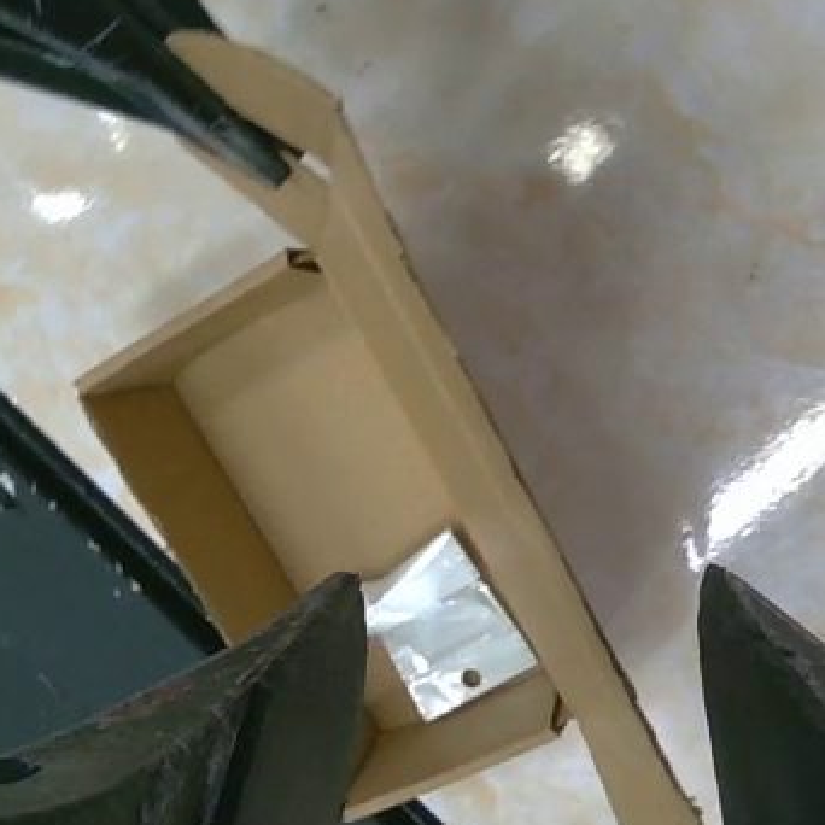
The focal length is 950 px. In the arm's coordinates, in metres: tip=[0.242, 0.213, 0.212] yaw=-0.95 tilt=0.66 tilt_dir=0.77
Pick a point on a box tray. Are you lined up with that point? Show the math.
Box tray: at (266, 420)
Going straight down, the gripper lands at: (602, 397)
Gap right in the image: about -0.129 m
Gap up in the image: about -0.014 m
Image right, in the arm's axes = (cos(yaw), sin(yaw)) = (cos(-0.95), sin(-0.95)) = (0.582, -0.813)
Image up, in the arm's axes = (-sin(yaw), cos(yaw)) = (0.813, 0.582)
Move = gap right * image right + gap up * image up = -0.129 * (0.582, -0.813) + (-0.014) * (0.813, 0.582) = (-0.086, 0.097) m
Target = tip + move = (0.242, 0.213) + (-0.086, 0.097) = (0.156, 0.310) m
Length of the move = sqrt((-0.086)^2 + 0.097^2) = 0.130 m
Lined up (within 0.02 m)? 0.130 >= 0.02, so no
